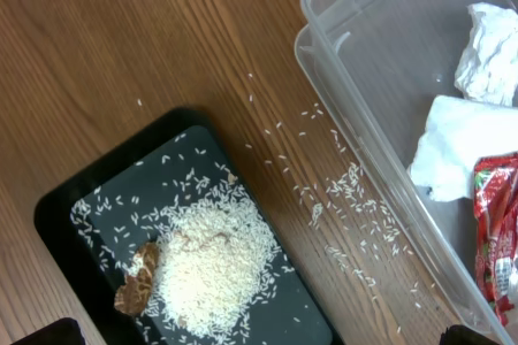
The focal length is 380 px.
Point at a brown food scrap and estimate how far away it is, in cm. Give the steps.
Pixel: (135, 285)
Edge pixels: (124, 313), (157, 247)
Apparent size = √((157 - 124)² + (313 - 247)²) = 74 px
Physical size ≈ 6.7 cm
Distance = focal length · physical size / apparent size = 380 · 6.7 / 74 = 34.4 cm
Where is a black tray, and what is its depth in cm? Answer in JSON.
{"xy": [290, 334], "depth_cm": 35.9}
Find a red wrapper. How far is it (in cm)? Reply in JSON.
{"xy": [500, 219], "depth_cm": 29.6}
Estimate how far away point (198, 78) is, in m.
0.351
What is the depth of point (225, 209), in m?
0.355
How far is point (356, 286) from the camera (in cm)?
35.2
